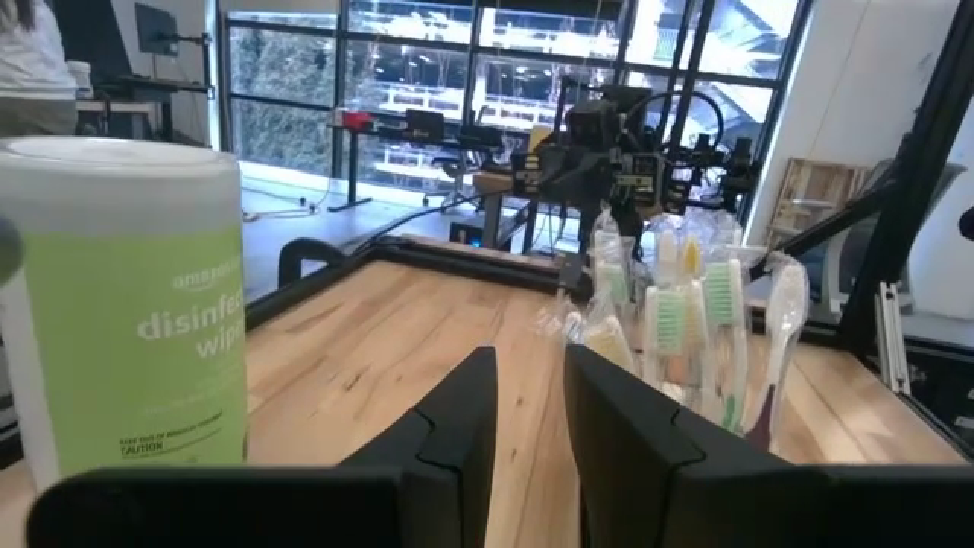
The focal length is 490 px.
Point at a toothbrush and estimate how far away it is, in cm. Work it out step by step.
Pixel: (722, 280)
Edges: (721, 263), (739, 421)
Size in pixels = sqrt((739 - 721)**2 + (421 - 263)**2) = 159 px
True size ~ 7.4 cm
Depth = focal length * true size / size in pixels = 490 * 7.4 / 159 = 22.8 cm
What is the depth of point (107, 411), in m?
0.232
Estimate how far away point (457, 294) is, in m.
0.711
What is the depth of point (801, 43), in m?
3.873
